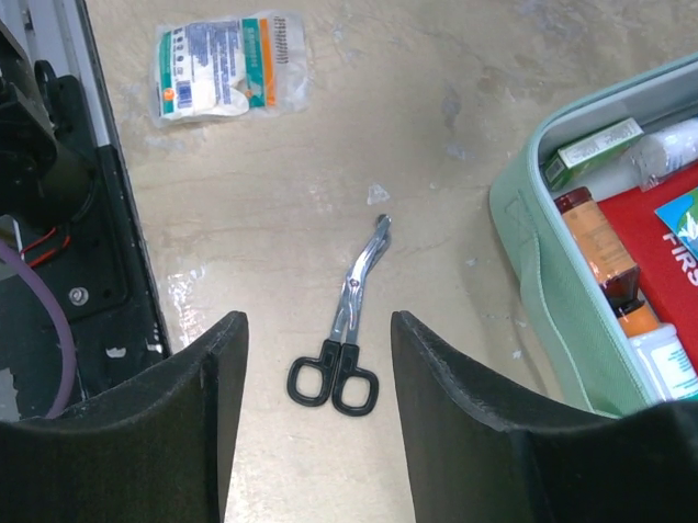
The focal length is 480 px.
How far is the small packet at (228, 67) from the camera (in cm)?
39.0
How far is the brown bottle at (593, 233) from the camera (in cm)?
29.6
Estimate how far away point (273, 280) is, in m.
0.352
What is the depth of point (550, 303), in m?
0.294
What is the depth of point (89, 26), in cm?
41.2
